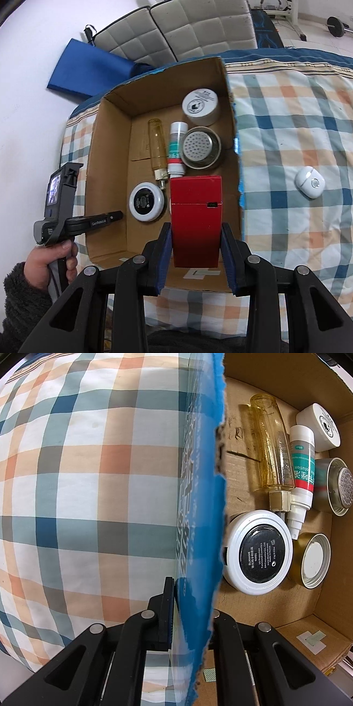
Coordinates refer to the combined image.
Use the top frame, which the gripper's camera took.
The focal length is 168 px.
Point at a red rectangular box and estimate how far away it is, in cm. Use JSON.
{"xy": [196, 215], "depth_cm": 10.5}
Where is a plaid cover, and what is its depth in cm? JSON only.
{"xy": [319, 122], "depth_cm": 24.7}
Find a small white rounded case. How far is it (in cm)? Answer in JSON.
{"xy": [310, 182], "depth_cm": 23.4}
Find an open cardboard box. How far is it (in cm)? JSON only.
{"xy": [110, 152], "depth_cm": 31.3}
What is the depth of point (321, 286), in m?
0.048
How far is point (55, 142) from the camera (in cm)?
53.2
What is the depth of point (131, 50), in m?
0.657
